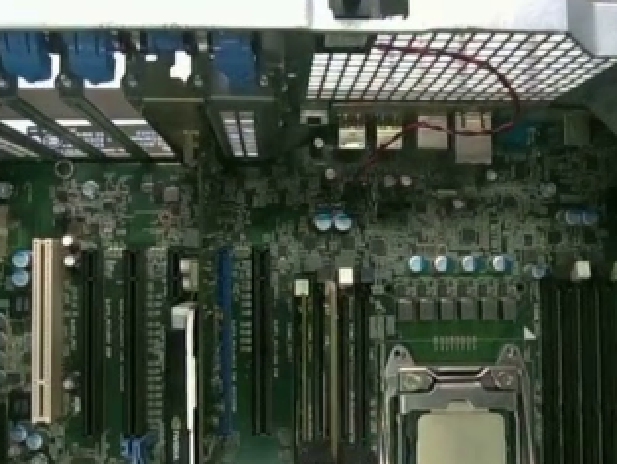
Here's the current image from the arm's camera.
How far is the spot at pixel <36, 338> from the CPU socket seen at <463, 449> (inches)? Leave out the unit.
8.2
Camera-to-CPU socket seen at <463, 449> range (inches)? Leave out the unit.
11.2
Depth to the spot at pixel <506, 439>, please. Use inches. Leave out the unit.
11.3
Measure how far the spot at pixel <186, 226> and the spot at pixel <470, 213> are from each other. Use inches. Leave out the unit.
5.6
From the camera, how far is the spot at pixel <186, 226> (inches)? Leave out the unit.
11.4
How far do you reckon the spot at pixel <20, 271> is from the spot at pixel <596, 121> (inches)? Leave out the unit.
11.7
